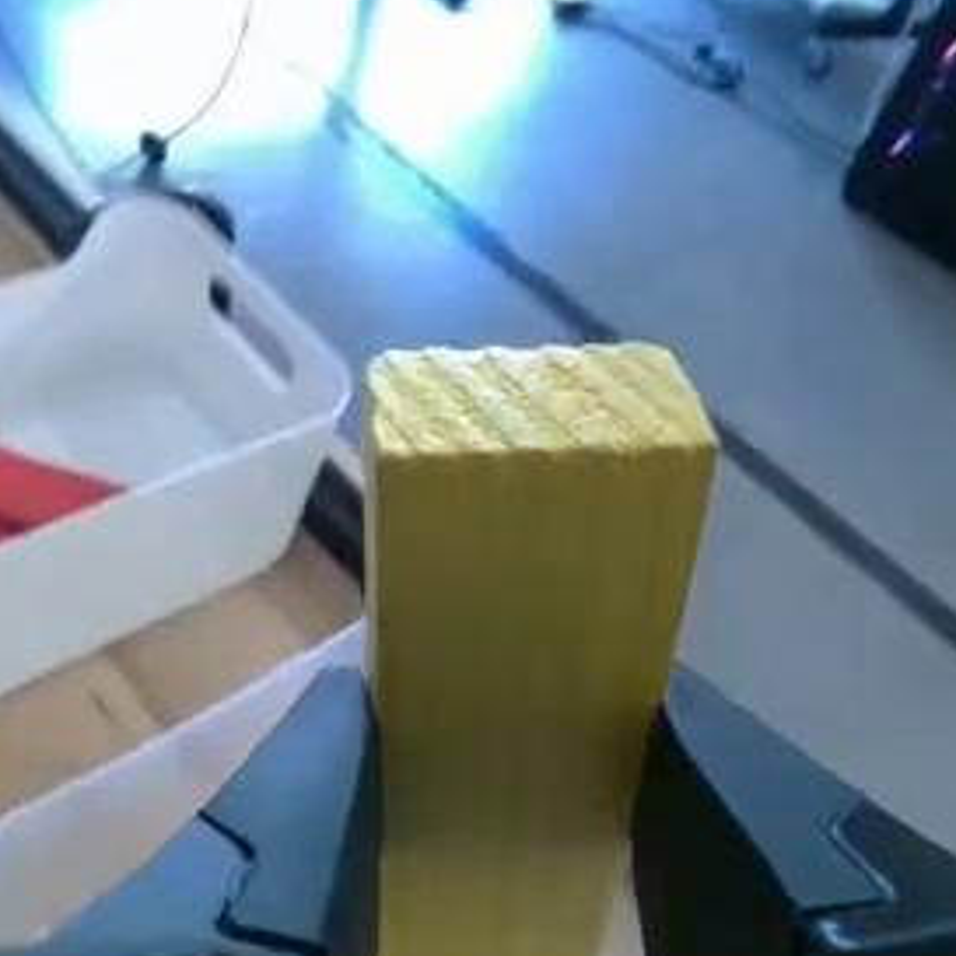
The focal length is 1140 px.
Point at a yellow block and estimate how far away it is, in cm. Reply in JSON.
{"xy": [544, 449], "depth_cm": 7.9}
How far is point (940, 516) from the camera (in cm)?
192.5
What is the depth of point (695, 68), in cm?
295.6
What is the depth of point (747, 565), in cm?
174.9
